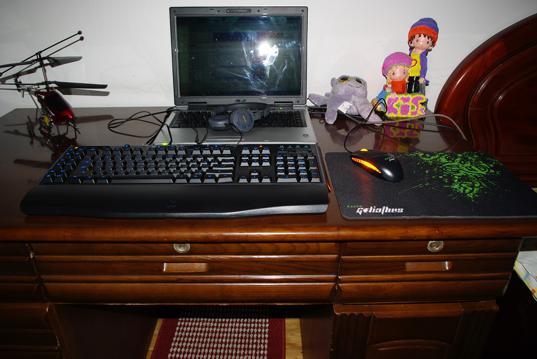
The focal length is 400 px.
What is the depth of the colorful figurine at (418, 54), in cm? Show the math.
Endpoints: (424, 17), (417, 92)
Actual span ≈ 19.3 cm
Span in pixels = √((424 - 417)² + (92 - 17)²) = 75 px
Distance = focal length × actual span / span in pixels = 400 × 19.3 / 75 = 102.9 cm
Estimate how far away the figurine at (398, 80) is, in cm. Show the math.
Endpoints: (398, 51), (398, 119)
Actual span ≈ 17.5 cm
Span in pixels = 119 - 51 = 68 px
Distance = focal length × actual span / span in pixels = 400 × 17.5 / 68 = 102.9 cm
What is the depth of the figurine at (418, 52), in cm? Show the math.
Endpoints: (425, 17), (417, 92)
Actual span ≈ 19.3 cm
Span in pixels = √((425 - 417)² + (92 - 17)²) = 75 px
Distance = focal length × actual span / span in pixels = 400 × 19.3 / 75 = 102.9 cm
